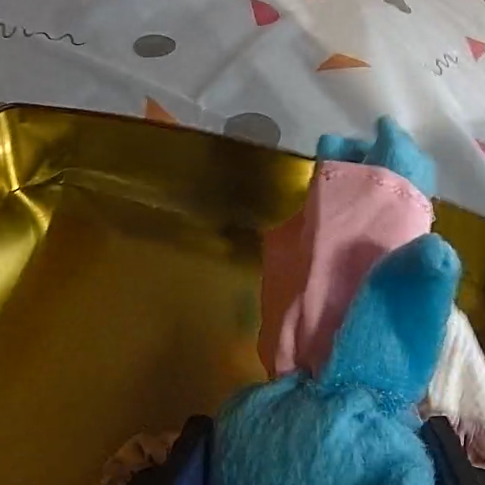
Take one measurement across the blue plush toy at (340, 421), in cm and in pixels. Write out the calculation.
Real size ≈ 4.5 cm
Endpoints: (222, 410), (418, 429)
Size in pixels = √((418 − 222)² + (429 − 410)²) = 197 px
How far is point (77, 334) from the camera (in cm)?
17.7
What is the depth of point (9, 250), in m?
0.18
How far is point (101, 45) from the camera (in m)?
0.25
